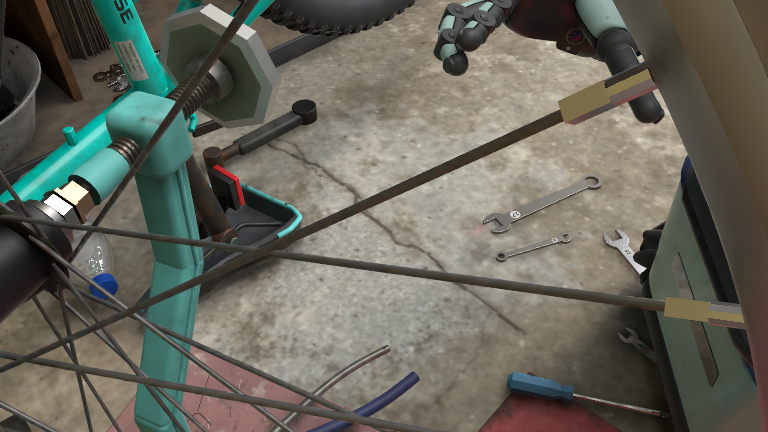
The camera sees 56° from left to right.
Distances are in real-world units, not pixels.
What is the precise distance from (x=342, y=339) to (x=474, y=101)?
516 mm

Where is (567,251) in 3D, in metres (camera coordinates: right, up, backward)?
(0.240, -0.046, -0.942)

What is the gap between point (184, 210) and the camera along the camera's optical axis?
0.378 meters

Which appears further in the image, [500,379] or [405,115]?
[405,115]

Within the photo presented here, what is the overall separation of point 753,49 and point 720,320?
0.059 meters

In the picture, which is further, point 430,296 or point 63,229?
point 430,296

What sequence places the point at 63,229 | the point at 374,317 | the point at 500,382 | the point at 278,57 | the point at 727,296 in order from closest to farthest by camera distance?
1. the point at 63,229
2. the point at 727,296
3. the point at 500,382
4. the point at 374,317
5. the point at 278,57

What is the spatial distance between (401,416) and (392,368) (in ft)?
0.204

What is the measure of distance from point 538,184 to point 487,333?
280mm

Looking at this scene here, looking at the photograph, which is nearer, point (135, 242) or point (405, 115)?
point (135, 242)

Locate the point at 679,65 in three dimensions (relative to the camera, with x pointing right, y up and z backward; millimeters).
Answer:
(33, 17, -81)

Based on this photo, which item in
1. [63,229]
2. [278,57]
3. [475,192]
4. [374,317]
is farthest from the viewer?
[278,57]

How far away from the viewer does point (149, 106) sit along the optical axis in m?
0.343

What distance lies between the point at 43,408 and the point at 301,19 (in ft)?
1.709

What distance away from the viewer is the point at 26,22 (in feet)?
3.749

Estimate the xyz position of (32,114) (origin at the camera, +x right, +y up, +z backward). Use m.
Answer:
(-0.526, 0.152, -1.077)

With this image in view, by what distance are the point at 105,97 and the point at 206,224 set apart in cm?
43.8

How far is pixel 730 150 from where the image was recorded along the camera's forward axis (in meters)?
0.083

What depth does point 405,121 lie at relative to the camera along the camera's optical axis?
1.157 m

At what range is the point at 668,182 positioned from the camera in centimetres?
103.2

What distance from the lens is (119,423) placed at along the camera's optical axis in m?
0.661

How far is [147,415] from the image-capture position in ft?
1.378

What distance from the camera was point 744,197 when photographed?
0.285 ft
